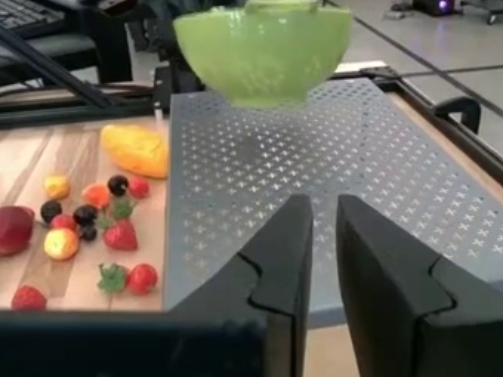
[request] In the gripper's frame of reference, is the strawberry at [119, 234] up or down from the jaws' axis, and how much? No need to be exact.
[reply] 21 cm down
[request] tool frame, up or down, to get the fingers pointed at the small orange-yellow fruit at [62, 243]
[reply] down
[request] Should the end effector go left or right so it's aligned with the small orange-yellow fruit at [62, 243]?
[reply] left
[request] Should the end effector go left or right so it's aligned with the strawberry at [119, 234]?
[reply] left
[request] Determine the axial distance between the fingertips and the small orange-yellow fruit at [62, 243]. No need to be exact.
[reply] 31 cm
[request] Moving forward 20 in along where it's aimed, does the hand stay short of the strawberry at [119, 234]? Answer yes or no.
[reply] no
